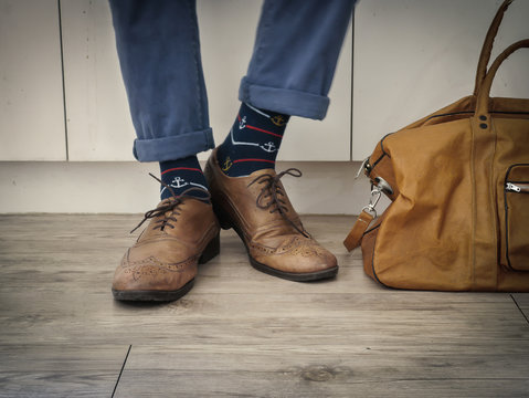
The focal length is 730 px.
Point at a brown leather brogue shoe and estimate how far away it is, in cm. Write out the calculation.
Pixel: (267, 223)
Edges: (208, 160), (319, 279)
Span in pixels = sqrt((319 - 208)^2 + (279 - 160)^2) = 163 px
Real span ≈ 26.4 cm
Depth = focal length * real span / span in pixels = 730 * 26.4 / 163 = 118.2 cm
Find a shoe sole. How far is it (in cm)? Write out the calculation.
Pixel: (270, 269)
Edges: (213, 210), (330, 278)
Span in pixels = sqrt((330 - 213)^2 + (278 - 210)^2) = 135 px
Real span ≈ 20.8 cm
Depth = focal length * real span / span in pixels = 730 * 20.8 / 135 = 112.5 cm
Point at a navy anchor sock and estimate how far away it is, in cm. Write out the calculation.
Pixel: (252, 142)
Edges: (225, 174), (276, 112)
Span in pixels = sqrt((276 - 225)^2 + (174 - 112)^2) = 80 px
Real span ≈ 13.3 cm
Depth = focal length * real span / span in pixels = 730 * 13.3 / 80 = 121.4 cm
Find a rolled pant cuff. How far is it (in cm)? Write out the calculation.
Pixel: (284, 101)
Edges: (239, 91), (326, 110)
Span in pixels = sqrt((326 - 239)^2 + (110 - 91)^2) = 89 px
Real span ≈ 14.0 cm
Depth = focal length * real span / span in pixels = 730 * 14.0 / 89 = 114.8 cm
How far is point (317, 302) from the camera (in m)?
1.06
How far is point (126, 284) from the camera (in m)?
1.04
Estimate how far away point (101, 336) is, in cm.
96.4
